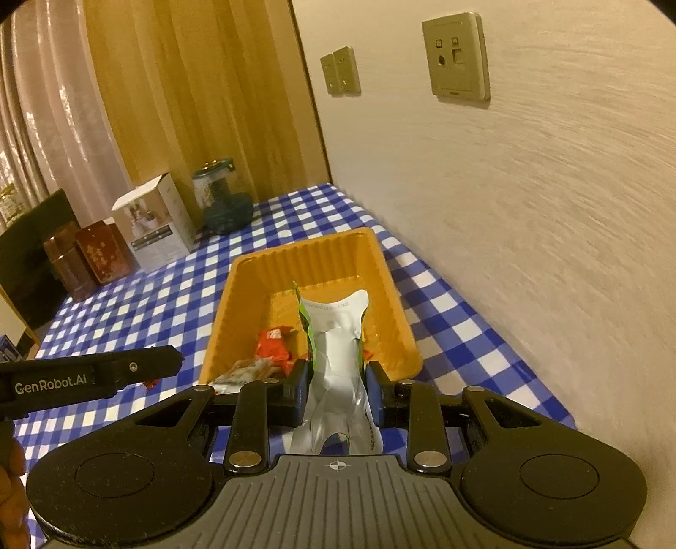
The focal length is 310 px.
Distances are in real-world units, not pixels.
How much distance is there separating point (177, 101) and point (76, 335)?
58.7 centimetres

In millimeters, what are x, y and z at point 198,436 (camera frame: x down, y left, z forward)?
(36, 35, 68)

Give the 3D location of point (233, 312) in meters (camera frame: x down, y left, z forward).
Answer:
(0.027, 0.130, 0.383)

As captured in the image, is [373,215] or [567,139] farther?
[373,215]

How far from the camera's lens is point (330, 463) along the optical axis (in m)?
0.057

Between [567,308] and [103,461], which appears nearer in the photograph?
[103,461]

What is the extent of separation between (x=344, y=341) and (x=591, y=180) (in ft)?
0.638

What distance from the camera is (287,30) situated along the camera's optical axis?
563 millimetres

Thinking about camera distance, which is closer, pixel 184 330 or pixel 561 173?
pixel 561 173

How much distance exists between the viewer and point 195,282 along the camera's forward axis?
1.871ft

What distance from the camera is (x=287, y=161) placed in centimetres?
76.5

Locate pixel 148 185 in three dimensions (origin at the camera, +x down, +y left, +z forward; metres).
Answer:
(-0.241, 0.426, 0.595)

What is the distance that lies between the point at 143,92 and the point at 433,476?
0.851 metres

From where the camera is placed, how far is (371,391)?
109 millimetres

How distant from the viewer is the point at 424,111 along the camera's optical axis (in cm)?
31.1

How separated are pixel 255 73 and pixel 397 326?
68.7 centimetres

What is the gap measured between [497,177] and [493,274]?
0.352ft

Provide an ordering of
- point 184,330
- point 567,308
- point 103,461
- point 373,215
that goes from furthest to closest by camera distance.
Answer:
point 373,215, point 184,330, point 567,308, point 103,461

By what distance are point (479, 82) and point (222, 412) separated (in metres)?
0.292

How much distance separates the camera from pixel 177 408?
0.076 meters

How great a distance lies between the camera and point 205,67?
1.833ft

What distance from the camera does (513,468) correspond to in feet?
0.161

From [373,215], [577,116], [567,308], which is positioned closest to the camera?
[577,116]
